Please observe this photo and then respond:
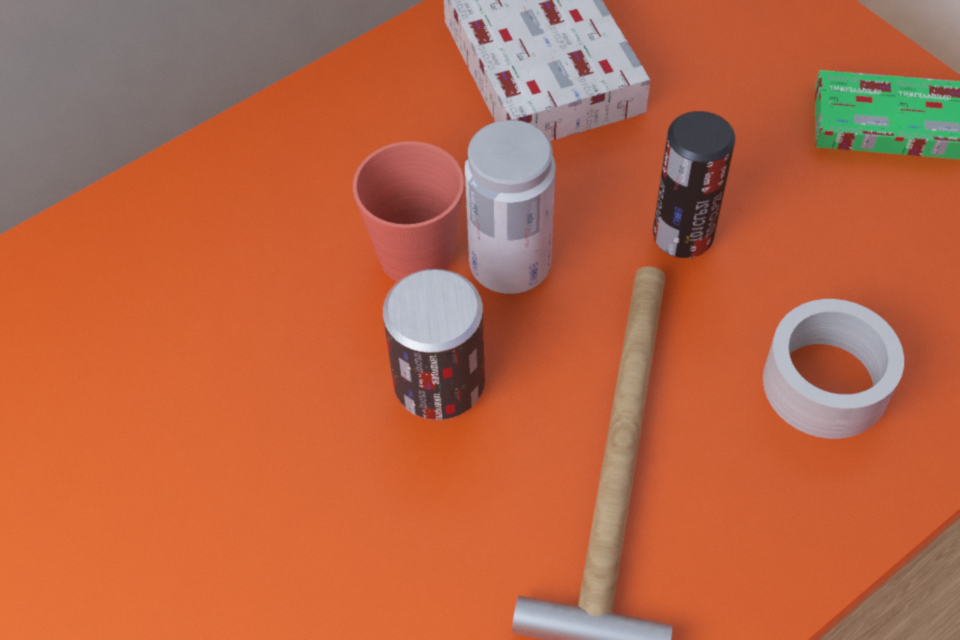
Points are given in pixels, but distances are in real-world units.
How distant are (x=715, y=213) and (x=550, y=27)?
263 millimetres

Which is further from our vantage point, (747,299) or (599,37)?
(599,37)

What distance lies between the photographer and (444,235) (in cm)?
103.3

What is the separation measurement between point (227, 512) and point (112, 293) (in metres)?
0.238

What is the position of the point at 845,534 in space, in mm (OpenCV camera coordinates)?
(273, 160, 954)

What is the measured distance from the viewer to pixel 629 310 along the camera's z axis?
3.449 ft

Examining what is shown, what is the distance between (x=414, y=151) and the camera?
105.1 centimetres

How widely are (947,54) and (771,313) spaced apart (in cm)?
57.2

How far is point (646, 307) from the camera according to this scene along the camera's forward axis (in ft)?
3.410

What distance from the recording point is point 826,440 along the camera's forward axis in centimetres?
99.8

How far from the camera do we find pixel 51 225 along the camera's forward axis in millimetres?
1131

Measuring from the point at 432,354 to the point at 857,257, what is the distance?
40.2cm

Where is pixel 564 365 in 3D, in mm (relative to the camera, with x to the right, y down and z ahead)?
(69, 37, 1040)

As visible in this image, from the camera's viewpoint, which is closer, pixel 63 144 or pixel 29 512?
pixel 29 512

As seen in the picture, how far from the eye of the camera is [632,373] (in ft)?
3.298

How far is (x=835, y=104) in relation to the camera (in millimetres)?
1161
